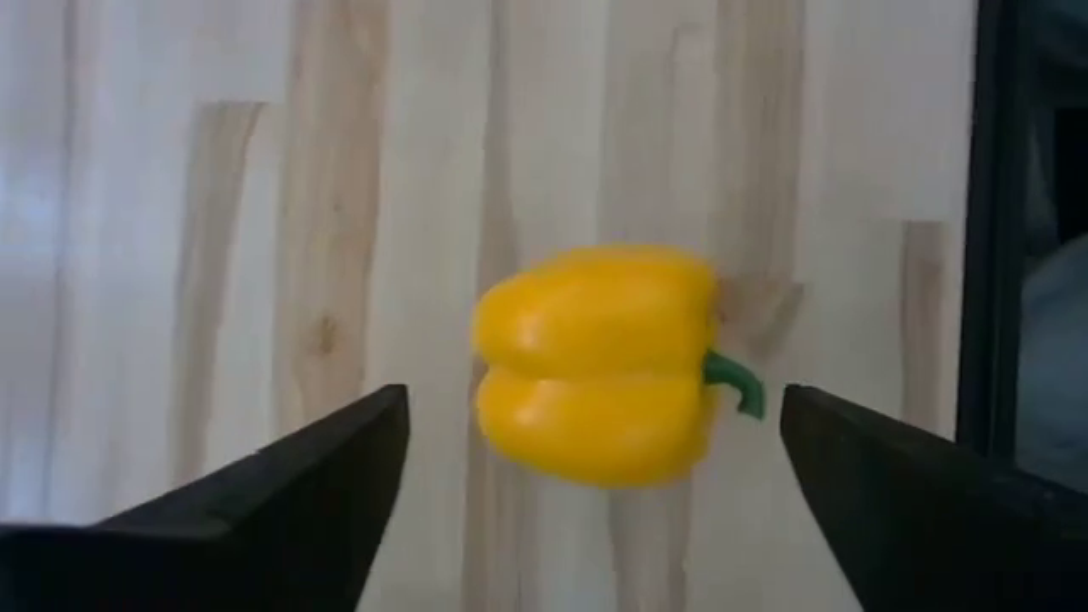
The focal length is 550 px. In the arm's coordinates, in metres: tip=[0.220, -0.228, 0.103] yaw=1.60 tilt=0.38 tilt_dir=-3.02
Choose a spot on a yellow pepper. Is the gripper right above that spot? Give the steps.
Yellow pepper: at (595, 325)
Where the gripper would land: (592, 385)
Gap right in the image: about 0.001 m
Gap up in the image: about 0.017 m
Image right, in the arm's axes = (cos(yaw), sin(yaw)) = (cos(1.60), sin(1.60)) = (-0.029, 1.000)
Image up, in the arm's axes = (-sin(yaw), cos(yaw)) = (-1.000, -0.029)
Move = gap right * image right + gap up * image up = 0.001 * (-0.029, 1.000) + 0.017 * (-1.000, -0.029) = (-0.017, 0.001) m
Goal = tip + move = (0.220, -0.228) + (-0.017, 0.001) = (0.203, -0.227) m
Length of the move = sqrt((-0.017)^2 + 0.001^2) = 0.017 m
Lined up (within 0.02 m)? 0.017 < 0.02, so yes
